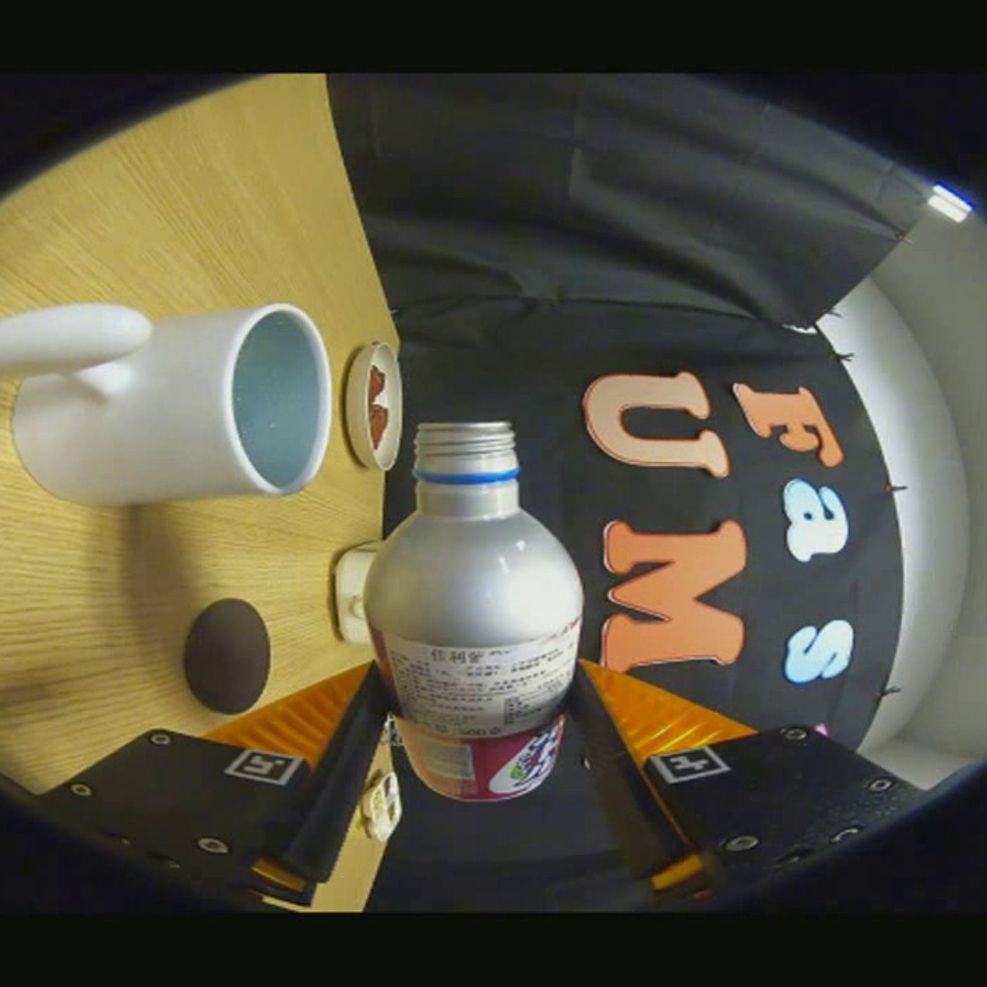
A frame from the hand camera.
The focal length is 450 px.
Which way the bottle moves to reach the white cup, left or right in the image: left.
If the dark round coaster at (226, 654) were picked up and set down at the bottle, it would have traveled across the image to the right.
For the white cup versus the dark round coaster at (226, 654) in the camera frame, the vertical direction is up.
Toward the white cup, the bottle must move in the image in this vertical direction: up.
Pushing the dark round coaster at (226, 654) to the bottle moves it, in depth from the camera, closer
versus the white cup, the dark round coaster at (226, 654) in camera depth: farther
